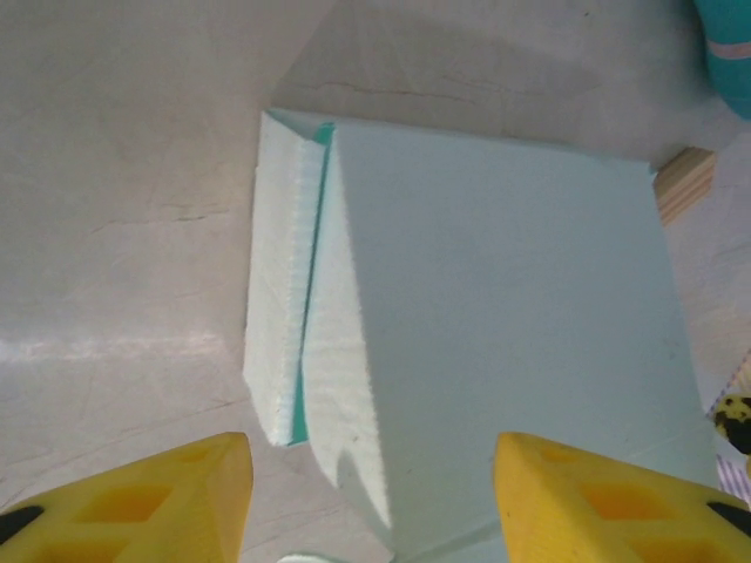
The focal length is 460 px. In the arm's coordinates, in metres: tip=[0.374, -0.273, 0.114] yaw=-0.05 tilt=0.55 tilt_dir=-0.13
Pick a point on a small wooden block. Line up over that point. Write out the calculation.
Small wooden block: pixel (684, 178)
Where the gripper would land: (262, 314)
Offset right in the image ≈ 0.244 m
Offset up in the image ≈ 0.005 m
Image right, in the arm's axes = (cos(yaw), sin(yaw)) = (cos(-0.05), sin(-0.05)) = (0.999, -0.050)
Image up, in the arm's axes = (-sin(yaw), cos(yaw)) = (0.050, 0.999)
Move = offset right × image right + offset up × image up = 0.244 × (0.999, -0.050) + 0.005 × (0.050, 0.999) = (0.244, -0.007) m
New position = tip + move = (0.374, -0.273) + (0.244, -0.007) = (0.618, -0.280) m
Distance to move = √(0.244² + (-0.007)²) = 0.244 m
Lined up to begin with (within 0.02 m)? 0.244 ≥ 0.02, so no
